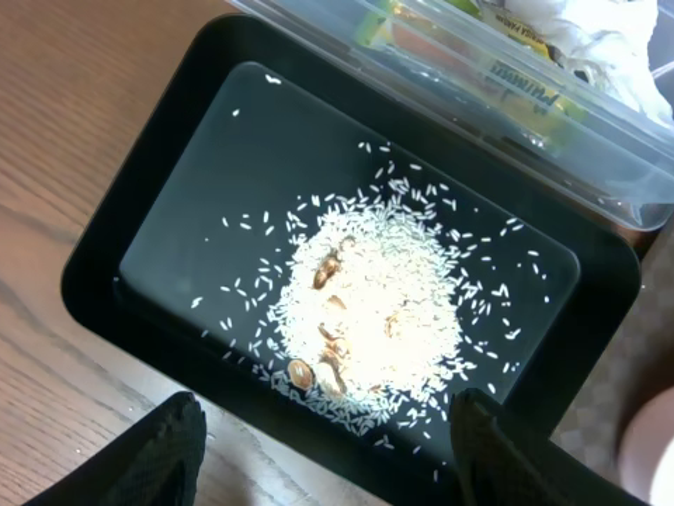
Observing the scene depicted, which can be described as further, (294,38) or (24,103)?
(24,103)

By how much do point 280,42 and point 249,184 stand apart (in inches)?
3.21

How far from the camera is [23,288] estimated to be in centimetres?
27.5

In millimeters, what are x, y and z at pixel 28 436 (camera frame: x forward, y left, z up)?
(279, 195, -116)

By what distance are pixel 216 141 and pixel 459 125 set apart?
14.4cm

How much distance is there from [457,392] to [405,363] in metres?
0.038

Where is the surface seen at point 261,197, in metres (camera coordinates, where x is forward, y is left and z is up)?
(0.274, 0.046, 0.033)

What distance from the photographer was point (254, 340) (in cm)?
27.8

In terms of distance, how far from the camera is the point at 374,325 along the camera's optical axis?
0.906 ft

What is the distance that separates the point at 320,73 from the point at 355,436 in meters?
0.219

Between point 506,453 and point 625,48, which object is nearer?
point 506,453

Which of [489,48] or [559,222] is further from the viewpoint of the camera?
[559,222]

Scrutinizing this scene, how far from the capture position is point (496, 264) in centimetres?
28.1

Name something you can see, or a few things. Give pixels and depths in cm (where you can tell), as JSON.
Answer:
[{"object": "green-yellow wrapper", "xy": [509, 86]}, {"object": "black tray", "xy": [186, 183], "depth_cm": 27.3}]

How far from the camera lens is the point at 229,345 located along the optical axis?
10.92 inches

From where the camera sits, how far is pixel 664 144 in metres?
0.180

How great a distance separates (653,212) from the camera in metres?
0.277

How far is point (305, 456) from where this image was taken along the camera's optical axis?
0.258 metres
